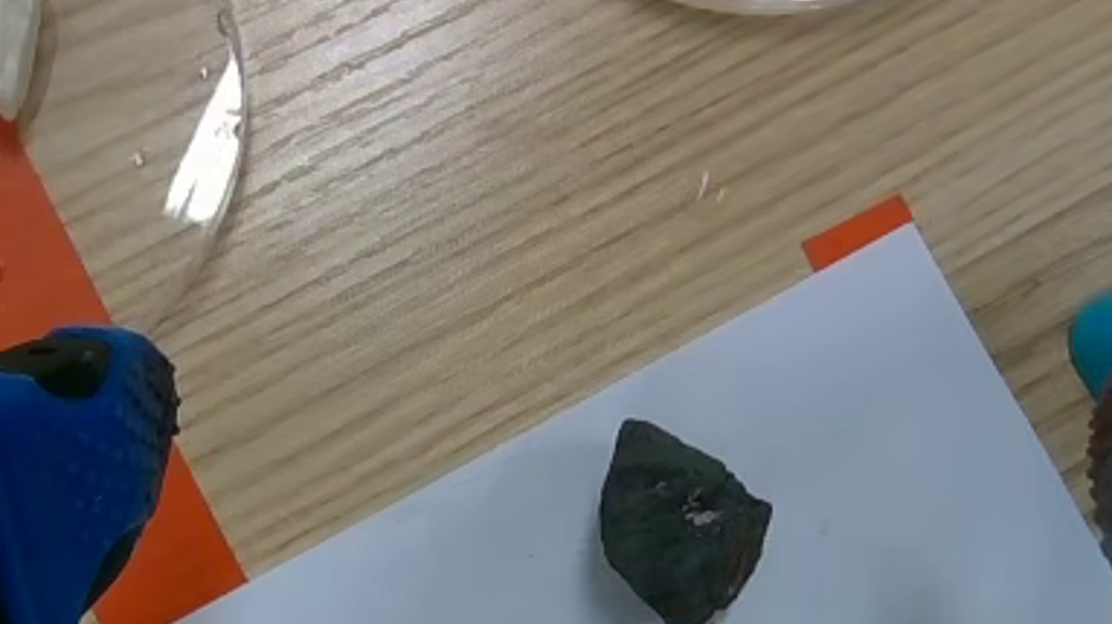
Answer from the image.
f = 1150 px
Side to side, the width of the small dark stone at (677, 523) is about 24 millimetres.
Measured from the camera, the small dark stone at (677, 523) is 148 millimetres away.
